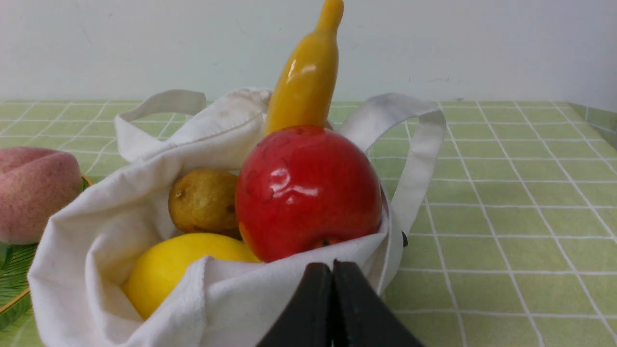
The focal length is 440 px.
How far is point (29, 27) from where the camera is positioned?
0.541m

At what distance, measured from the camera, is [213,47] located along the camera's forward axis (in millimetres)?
550

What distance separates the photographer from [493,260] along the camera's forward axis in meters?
0.343

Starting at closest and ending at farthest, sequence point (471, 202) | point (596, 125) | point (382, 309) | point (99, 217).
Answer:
point (382, 309)
point (99, 217)
point (471, 202)
point (596, 125)

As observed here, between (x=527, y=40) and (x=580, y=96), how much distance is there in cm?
11.4

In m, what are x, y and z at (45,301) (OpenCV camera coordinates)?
(-0.130, 0.057, 0.210)

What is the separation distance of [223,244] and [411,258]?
15.4 centimetres

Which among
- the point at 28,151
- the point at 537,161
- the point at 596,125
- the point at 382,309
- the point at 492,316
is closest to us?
the point at 382,309

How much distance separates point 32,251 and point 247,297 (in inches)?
9.58

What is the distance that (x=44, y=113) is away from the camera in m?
0.561

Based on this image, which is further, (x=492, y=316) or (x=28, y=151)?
(x=28, y=151)

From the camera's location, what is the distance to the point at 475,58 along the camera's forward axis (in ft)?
1.796

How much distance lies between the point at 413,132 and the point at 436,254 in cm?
20.1

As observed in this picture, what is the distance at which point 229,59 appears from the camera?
21.96 inches

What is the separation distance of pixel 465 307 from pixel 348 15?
1.188ft

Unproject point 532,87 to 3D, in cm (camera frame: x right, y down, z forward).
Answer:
(27.9, -12.1, 57.0)

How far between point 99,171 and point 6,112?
0.226 metres

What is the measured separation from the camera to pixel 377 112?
0.276m

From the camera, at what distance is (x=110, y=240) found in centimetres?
24.9

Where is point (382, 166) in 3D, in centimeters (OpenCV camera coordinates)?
(6.6, -1.5, 45.2)

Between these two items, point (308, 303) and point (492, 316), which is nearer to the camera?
point (308, 303)

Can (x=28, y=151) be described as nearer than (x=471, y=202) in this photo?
Yes

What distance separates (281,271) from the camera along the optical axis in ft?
0.653
